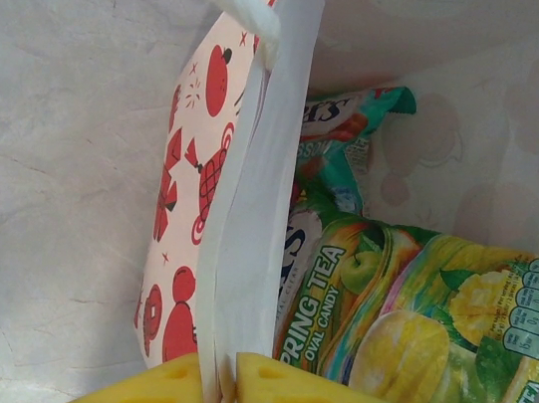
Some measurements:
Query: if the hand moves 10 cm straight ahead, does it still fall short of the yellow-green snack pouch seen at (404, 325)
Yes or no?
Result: no
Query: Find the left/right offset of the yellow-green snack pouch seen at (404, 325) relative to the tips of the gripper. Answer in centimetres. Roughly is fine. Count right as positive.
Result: 7
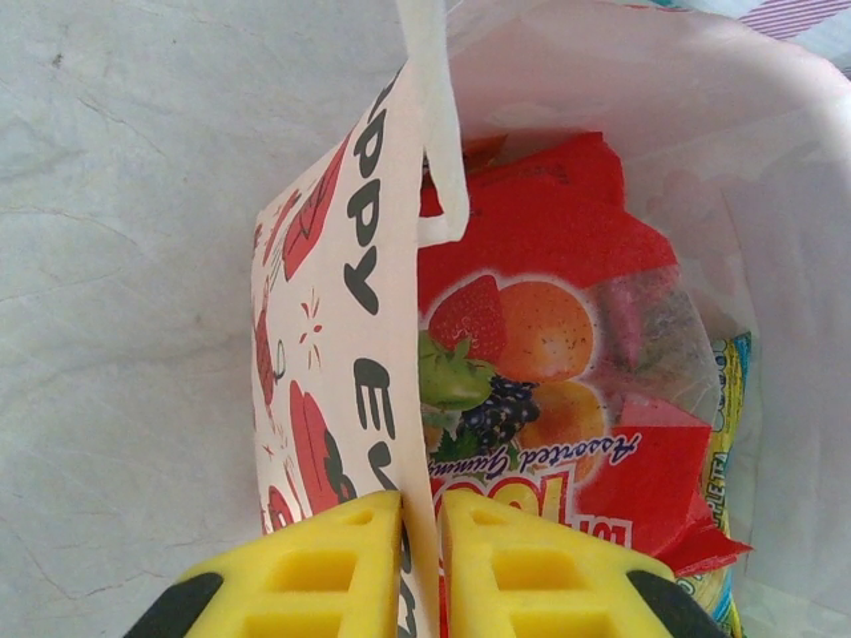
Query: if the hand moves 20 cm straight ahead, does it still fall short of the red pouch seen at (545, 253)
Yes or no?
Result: no
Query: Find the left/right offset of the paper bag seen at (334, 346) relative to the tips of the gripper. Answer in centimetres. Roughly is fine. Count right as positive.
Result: -2
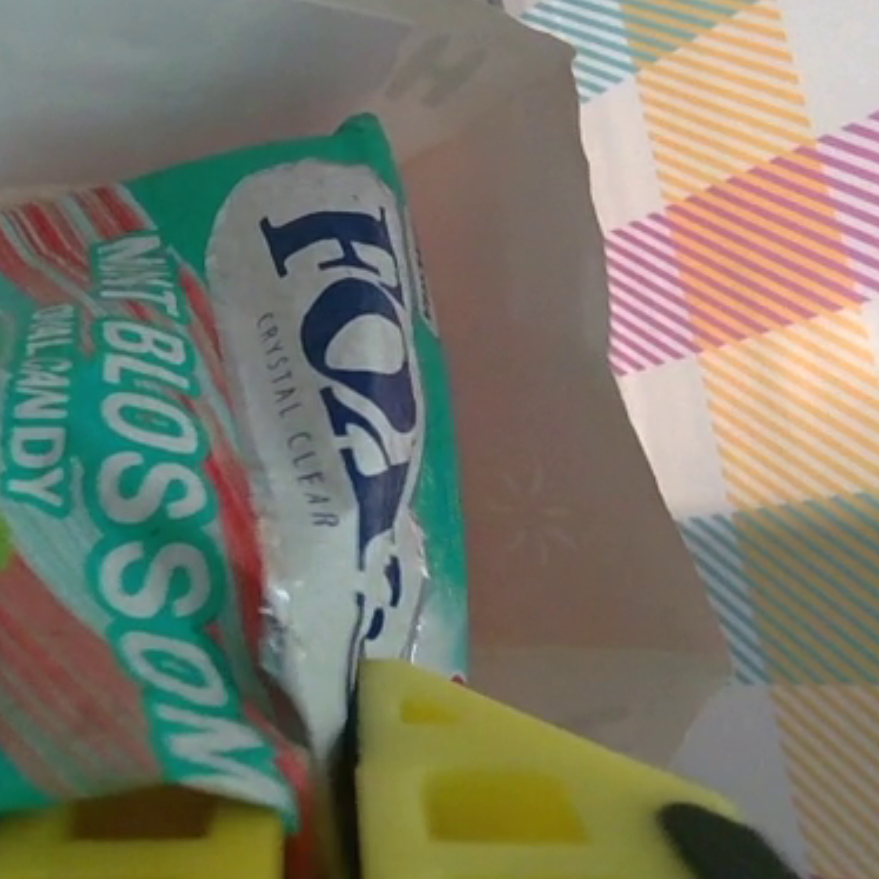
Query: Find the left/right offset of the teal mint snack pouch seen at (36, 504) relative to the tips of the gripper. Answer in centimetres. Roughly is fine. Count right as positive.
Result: -2
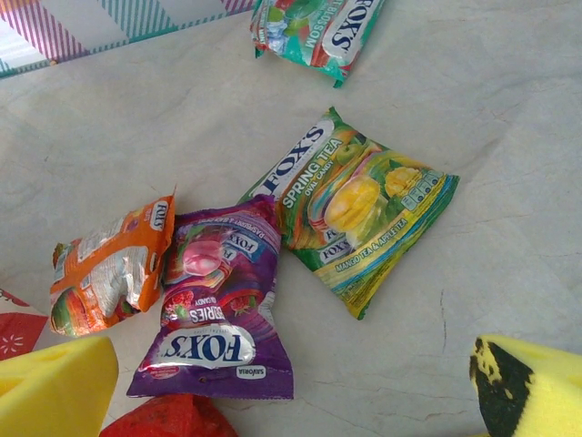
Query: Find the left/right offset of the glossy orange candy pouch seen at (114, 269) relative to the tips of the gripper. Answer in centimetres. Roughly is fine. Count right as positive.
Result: -15
